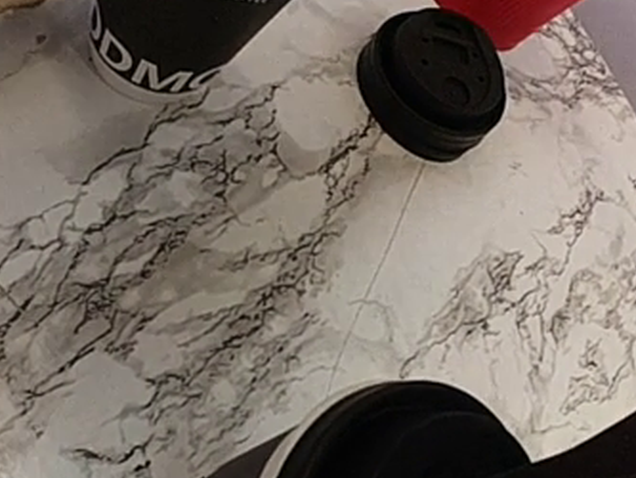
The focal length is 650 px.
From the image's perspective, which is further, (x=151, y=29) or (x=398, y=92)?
(x=398, y=92)

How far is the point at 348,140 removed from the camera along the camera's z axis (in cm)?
34.6

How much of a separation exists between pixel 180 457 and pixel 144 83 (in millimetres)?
158

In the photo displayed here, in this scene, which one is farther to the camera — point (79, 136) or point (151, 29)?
point (79, 136)

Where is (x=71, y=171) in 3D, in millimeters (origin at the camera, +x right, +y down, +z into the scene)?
(-102, -30, 255)

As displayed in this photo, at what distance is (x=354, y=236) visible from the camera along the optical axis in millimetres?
322

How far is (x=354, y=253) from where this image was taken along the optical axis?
0.318 meters

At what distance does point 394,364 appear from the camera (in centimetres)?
30.5

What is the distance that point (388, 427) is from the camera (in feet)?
0.458

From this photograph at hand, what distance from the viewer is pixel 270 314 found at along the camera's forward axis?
0.280m

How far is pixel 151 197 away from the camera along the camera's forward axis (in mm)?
271

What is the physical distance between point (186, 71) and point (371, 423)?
0.589 feet

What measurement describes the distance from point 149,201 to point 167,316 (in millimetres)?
51

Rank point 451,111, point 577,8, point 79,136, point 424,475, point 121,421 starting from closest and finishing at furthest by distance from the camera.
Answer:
point 424,475, point 121,421, point 79,136, point 451,111, point 577,8

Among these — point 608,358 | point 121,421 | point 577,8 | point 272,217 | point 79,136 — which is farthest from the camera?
point 577,8

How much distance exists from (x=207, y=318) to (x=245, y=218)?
0.172 feet

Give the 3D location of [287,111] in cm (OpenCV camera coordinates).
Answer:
(-1.6, -6.6, 33.1)

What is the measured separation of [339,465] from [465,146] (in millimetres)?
268

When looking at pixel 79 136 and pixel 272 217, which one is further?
pixel 272 217

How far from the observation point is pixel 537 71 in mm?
495

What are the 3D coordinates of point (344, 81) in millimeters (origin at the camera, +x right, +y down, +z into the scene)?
(15, -90, 364)

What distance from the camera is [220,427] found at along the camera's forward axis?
0.812ft

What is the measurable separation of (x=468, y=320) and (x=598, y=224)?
7.21 inches
